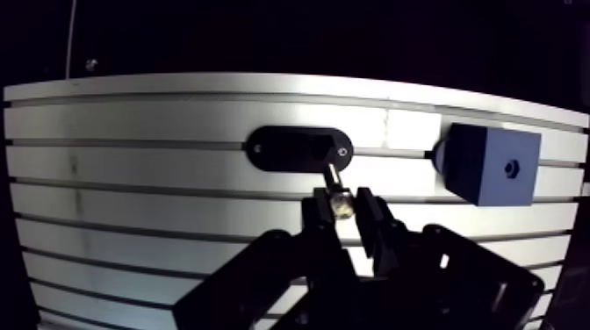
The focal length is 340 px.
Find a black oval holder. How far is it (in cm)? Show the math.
Position in the image: (294, 147)
Endpoints: (297, 172), (299, 126)
Apparent size = sqrt((299 - 297)**2 + (172 - 126)**2) = 46 px
True size ~ 4.4 cm
Depth = focal length * true size / apparent size = 340 * 4.4 / 46 = 32.5 cm
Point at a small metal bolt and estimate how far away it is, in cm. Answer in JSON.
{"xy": [336, 186], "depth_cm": 18.5}
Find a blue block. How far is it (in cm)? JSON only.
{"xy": [487, 164], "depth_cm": 26.7}
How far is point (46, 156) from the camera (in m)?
0.34
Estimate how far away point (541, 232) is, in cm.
35.6
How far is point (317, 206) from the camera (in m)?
0.16
